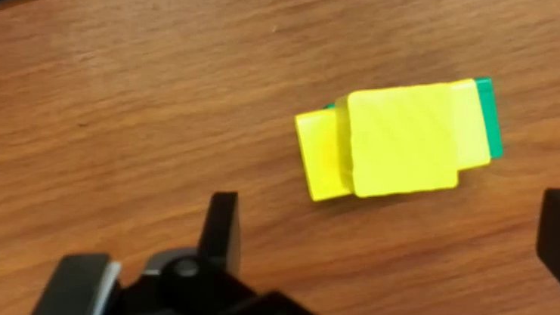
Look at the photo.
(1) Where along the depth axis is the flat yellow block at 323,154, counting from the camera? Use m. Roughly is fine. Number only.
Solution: 0.21
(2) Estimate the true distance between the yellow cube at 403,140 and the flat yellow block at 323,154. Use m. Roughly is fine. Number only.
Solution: 0.04
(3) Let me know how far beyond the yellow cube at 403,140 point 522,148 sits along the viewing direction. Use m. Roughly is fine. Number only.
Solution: 0.05
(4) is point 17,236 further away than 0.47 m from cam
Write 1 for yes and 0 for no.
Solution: 0
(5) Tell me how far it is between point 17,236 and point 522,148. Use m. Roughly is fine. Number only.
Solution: 0.22
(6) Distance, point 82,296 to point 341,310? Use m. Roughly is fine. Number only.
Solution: 0.15
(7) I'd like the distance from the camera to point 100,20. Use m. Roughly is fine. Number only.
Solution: 0.23
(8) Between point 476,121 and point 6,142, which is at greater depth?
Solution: point 6,142
